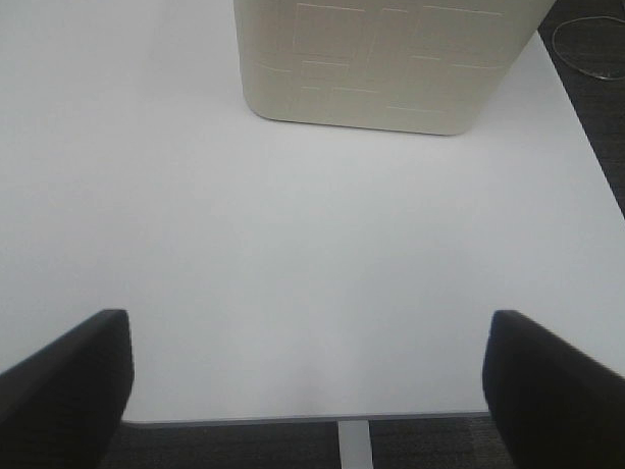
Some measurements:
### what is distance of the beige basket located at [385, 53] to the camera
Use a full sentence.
The depth at the beige basket located at [385, 53] is 359 millimetres.

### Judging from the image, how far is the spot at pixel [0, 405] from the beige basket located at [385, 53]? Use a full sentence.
In the real scene, the spot at pixel [0, 405] and the beige basket located at [385, 53] are separated by 335 millimetres, point to point.

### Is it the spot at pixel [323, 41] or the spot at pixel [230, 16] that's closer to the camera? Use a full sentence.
Between the spot at pixel [323, 41] and the spot at pixel [230, 16], the one closer to the camera is the spot at pixel [323, 41].

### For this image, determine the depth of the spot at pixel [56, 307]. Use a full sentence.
As far as I can tell, the spot at pixel [56, 307] is 337 millimetres from the camera.

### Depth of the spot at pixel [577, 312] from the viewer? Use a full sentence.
The range from the camera to the spot at pixel [577, 312] is 382 millimetres.

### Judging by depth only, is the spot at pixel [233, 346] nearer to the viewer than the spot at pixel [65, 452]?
No

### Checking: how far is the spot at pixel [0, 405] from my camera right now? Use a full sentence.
Relative to the camera, the spot at pixel [0, 405] sits at a depth of 77 millimetres.

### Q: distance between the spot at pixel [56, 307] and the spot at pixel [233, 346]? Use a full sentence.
The direct distance between the spot at pixel [56, 307] and the spot at pixel [233, 346] works out to 119 millimetres.

